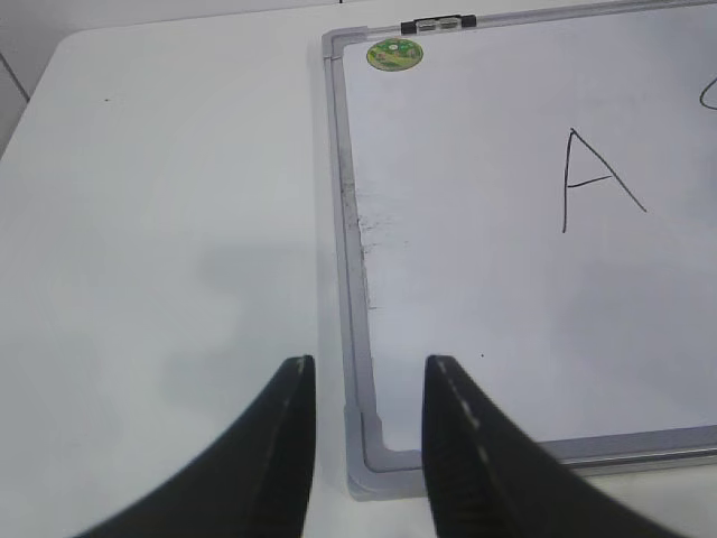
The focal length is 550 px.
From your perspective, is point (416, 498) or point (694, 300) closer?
point (416, 498)

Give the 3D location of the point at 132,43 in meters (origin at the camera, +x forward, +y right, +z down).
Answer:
(0.621, -0.252, -0.232)

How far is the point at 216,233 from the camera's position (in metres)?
0.429

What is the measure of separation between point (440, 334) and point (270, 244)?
5.83 inches

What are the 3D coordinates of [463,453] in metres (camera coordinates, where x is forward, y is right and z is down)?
(0.083, 0.016, 0.030)

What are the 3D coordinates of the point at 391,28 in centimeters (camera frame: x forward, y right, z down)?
(58.8, 3.5, -23.6)

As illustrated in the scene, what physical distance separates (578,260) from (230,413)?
0.819ft

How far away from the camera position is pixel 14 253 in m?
0.432

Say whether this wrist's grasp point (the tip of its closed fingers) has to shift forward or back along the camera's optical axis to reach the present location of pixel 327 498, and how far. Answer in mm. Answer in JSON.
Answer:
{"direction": "forward", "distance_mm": 179}

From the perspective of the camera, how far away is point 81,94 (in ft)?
1.852

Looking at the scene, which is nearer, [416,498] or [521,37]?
[416,498]

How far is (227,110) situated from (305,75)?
0.087 metres

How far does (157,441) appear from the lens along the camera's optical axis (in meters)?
0.326

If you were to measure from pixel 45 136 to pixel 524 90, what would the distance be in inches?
17.64

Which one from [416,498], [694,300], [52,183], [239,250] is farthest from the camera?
[52,183]

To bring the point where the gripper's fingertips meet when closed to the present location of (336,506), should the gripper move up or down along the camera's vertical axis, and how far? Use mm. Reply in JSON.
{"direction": "down", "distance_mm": 101}

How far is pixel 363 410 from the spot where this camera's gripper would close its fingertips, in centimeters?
21.0

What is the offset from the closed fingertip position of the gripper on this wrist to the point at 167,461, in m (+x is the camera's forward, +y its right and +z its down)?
(0.199, -0.112, 0.085)

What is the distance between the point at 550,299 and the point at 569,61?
0.912 feet

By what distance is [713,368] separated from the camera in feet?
1.063

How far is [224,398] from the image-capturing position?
34.0 centimetres

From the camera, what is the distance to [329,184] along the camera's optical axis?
0.453 metres

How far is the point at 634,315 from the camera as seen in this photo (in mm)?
349

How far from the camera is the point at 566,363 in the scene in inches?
13.06

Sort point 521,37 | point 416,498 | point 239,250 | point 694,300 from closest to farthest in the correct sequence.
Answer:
point 416,498 < point 694,300 < point 239,250 < point 521,37

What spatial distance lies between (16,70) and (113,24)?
4.73 inches

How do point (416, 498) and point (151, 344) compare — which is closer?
point (416, 498)
